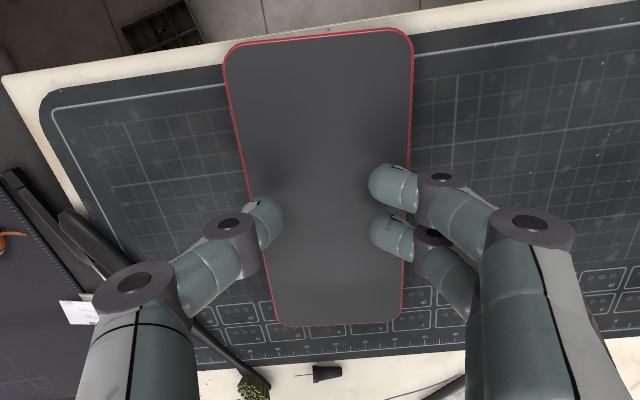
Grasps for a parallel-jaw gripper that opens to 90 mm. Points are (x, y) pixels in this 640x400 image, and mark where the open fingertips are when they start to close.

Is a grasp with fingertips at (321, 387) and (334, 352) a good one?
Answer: Yes

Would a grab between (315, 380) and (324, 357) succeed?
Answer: Yes

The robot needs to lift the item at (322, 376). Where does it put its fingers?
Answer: [[322, 384], [331, 354]]

